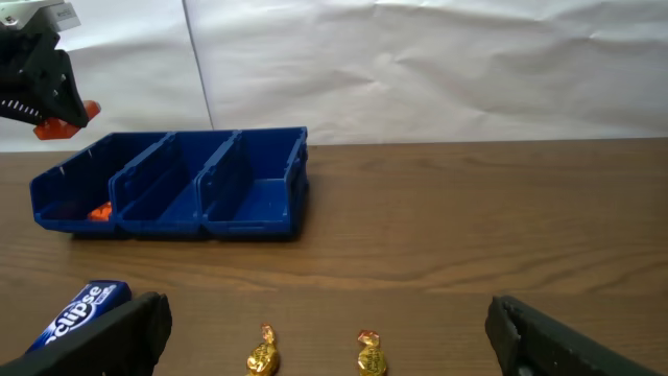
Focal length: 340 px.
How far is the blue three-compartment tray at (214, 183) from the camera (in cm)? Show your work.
Real span ≈ 31.1 cm
Edge pixels: (30, 189), (307, 181)
Apparent span = √((307 - 30)² + (189 - 181)²) = 277 px
Distance = focal length × real span / apparent span = 340 × 31.1 / 277 = 38.2 cm
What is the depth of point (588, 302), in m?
0.297
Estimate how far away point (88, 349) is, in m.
0.067
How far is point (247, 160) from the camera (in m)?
0.487
